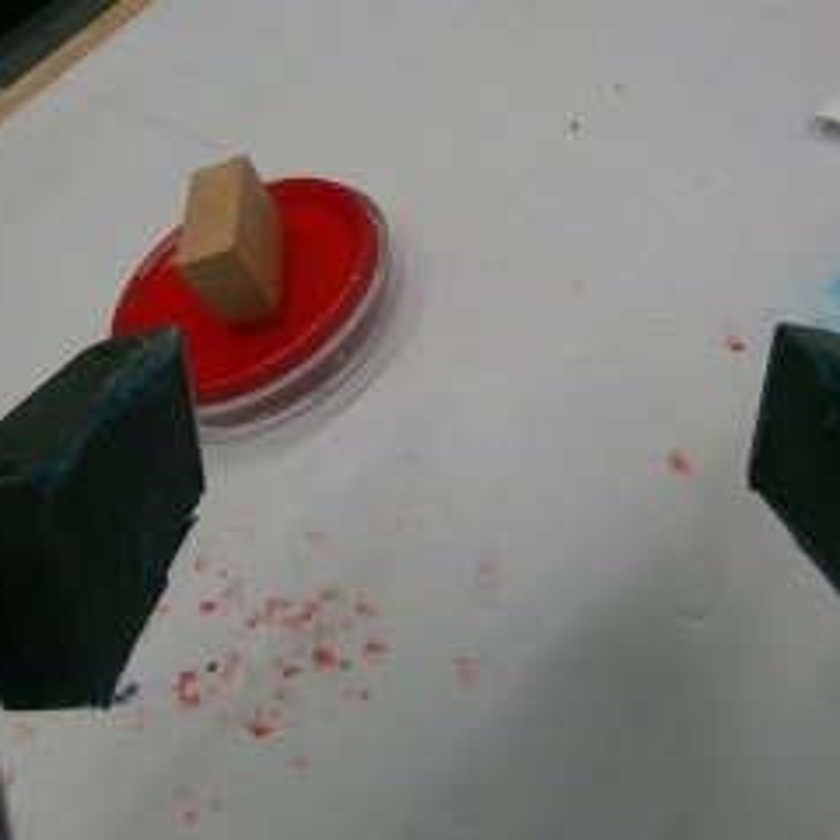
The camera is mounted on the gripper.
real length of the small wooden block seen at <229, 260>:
4 cm
